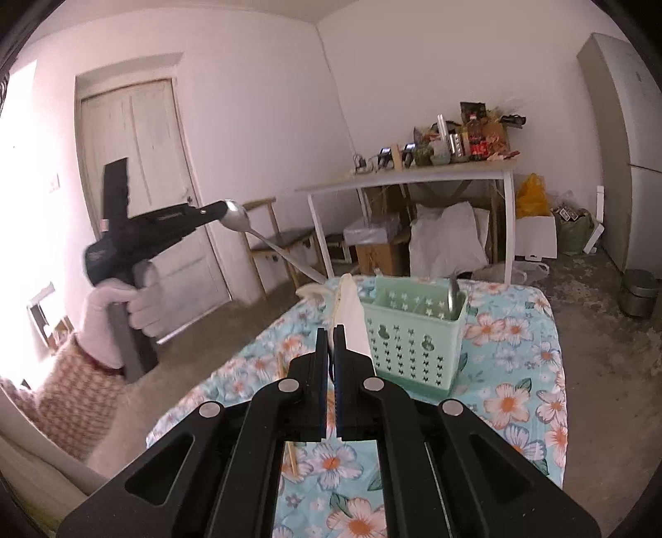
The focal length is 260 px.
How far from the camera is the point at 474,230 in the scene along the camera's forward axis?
137.8cm

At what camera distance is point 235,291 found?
1.926m

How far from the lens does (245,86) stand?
5.280 ft

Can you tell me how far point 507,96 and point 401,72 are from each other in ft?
3.277

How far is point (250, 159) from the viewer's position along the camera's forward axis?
1772 millimetres

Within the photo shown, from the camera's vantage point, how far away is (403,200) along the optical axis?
2.164 m

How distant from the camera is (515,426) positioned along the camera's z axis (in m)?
0.193

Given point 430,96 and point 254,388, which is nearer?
point 254,388

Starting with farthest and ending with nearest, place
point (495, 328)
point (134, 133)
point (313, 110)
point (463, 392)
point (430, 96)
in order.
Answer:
point (313, 110) > point (430, 96) > point (134, 133) > point (495, 328) > point (463, 392)

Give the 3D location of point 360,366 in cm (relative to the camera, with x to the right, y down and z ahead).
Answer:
(1.2, 3.5, 9.1)

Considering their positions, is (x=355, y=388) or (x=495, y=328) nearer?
(x=355, y=388)

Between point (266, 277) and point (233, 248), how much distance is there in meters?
0.345

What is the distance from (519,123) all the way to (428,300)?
6.471ft

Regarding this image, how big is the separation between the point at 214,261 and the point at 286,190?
0.826 metres

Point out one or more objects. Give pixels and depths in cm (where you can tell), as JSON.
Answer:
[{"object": "shiny metal spoon", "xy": [257, 234]}, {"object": "white plastic utensil", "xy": [352, 319], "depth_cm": 12.6}, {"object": "metal utensil", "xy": [452, 295], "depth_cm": 23.3}, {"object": "mint-green perforated plastic utensil basket", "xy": [414, 331], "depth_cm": 26.6}]

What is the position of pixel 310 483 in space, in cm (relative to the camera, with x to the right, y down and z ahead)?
(-1.9, 23.0, 21.1)

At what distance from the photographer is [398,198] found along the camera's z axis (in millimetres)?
2085

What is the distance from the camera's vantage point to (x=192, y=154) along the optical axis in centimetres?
147.6
